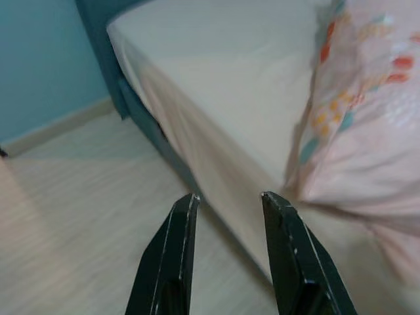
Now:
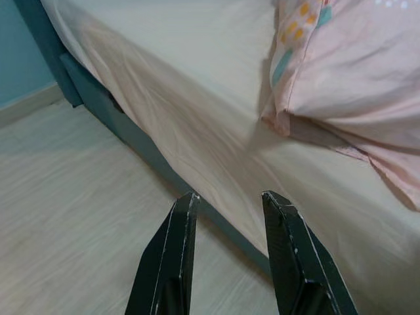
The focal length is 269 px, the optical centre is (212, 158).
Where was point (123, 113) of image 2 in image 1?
[168, 142]
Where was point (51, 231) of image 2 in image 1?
[98, 231]
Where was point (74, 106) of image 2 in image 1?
[123, 118]
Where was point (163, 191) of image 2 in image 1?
hidden
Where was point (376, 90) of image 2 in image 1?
[380, 192]
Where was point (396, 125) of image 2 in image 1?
[397, 217]
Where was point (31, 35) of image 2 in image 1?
[96, 59]
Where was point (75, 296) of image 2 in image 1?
[114, 291]
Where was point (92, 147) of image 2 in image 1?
[136, 159]
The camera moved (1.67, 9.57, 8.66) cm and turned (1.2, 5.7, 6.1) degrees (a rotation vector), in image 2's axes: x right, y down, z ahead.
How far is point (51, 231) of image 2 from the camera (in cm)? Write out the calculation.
Same point in image 1: (98, 231)
Lens distortion: small
Corrected for the turn = (98, 231) rotated by (-1.2, -5.7, -6.1) degrees = (73, 255)
Disparity in y = 255 - 231 = 24 px
Pixels from centre = 255 - 158 = 97 px
Depth = (focal length * move down - pixels from centre * move ahead) / disparity = (269 * 9.57 - 97 * 8.66) / 24 = (2574.33 - 840.02) / 24 = 1734.31 / 24 = 72.3 cm
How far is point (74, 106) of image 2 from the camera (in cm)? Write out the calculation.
Same point in image 1: (123, 118)
Lens distortion: small
Corrected for the turn = (123, 118) rotated by (-1.2, -5.7, -6.1) degrees = (89, 134)
Disparity in y = 134 - 106 = 28 px
Pixels from centre = 134 - 158 = -24 px
Depth = (focal length * move down - pixels from centre * move ahead) / disparity = (269 * 9.57 - (-24) * 8.66) / 28 = (2574.33 - (-207.84)) / 28 = 2782.17 / 28 = 99.4 cm
